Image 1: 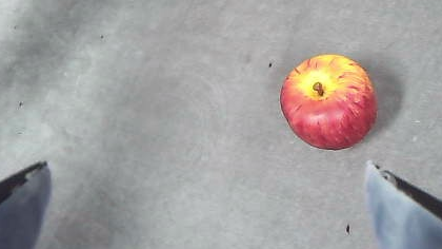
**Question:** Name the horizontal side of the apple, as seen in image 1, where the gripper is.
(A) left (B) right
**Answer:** A

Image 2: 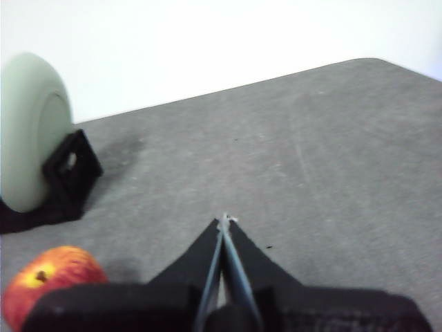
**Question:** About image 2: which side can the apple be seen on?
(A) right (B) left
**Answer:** B

